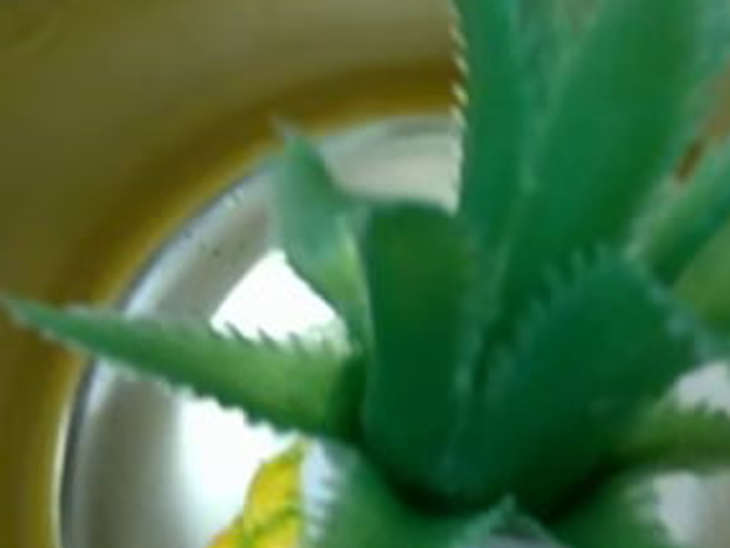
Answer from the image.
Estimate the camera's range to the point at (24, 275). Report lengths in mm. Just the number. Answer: 143
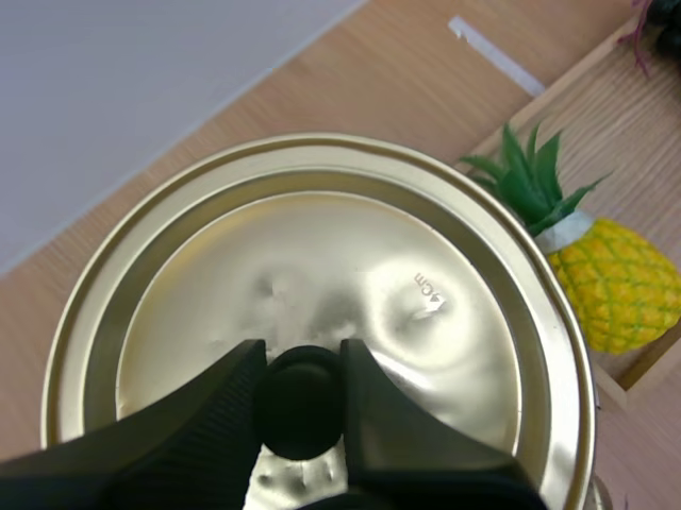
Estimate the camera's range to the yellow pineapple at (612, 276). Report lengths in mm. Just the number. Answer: 189
